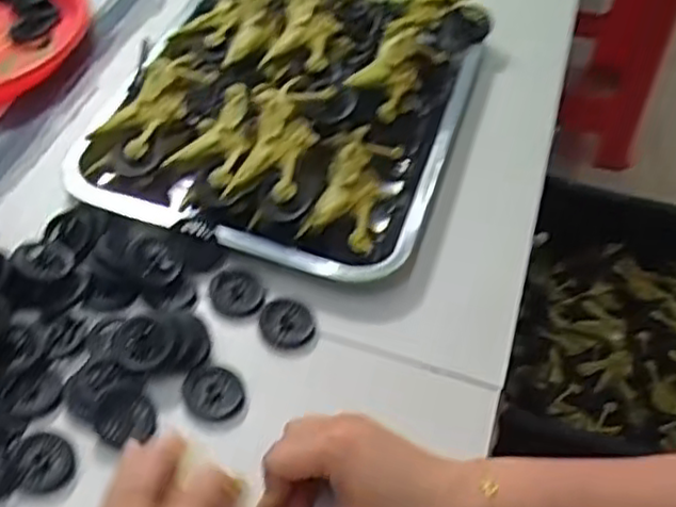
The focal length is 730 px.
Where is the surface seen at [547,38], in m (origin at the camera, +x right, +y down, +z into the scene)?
(0.260, -0.266, 0.971)

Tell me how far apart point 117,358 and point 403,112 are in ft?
0.992

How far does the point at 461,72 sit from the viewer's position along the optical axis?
632mm

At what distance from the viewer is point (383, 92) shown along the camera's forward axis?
0.569 meters

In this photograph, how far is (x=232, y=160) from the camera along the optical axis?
1.701 feet

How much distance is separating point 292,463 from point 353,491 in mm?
34

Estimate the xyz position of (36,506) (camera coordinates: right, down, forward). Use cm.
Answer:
(-16.5, 13.9, 38.1)

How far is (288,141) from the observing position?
1.685ft

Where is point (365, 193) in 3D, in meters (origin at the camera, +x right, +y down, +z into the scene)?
(0.018, -0.042, 0.525)

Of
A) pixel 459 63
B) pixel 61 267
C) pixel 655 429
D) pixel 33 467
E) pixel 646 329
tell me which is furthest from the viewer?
pixel 646 329

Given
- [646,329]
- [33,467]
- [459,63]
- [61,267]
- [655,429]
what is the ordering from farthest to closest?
1. [646,329]
2. [655,429]
3. [459,63]
4. [61,267]
5. [33,467]

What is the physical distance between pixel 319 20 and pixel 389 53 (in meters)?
0.062

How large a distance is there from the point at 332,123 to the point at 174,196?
0.125 metres

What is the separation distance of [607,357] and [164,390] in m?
0.686

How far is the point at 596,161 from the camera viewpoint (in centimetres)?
190.4

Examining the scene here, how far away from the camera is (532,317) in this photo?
1006mm

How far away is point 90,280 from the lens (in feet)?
1.523

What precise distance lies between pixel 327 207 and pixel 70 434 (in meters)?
0.228

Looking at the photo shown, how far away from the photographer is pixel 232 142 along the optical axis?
52.1 centimetres

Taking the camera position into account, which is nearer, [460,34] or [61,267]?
[61,267]

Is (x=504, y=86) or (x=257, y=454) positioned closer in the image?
(x=257, y=454)

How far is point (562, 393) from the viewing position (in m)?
0.917

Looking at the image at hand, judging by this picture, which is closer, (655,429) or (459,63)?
(459,63)
